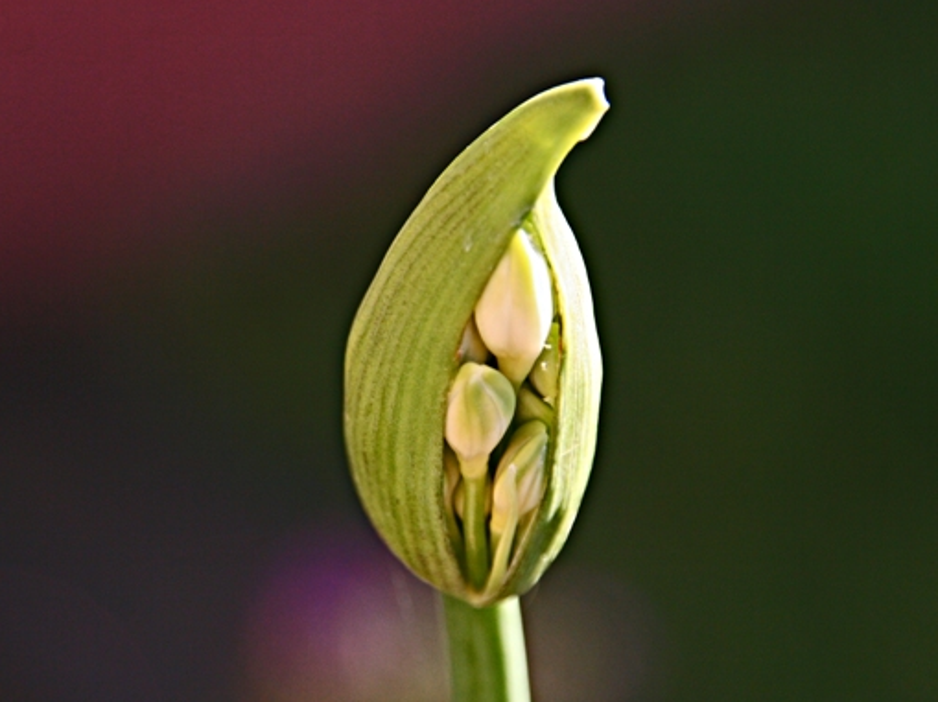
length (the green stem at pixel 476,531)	10mm
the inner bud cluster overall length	33mm
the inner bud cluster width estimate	10mm
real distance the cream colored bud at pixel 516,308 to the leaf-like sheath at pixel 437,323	8mm
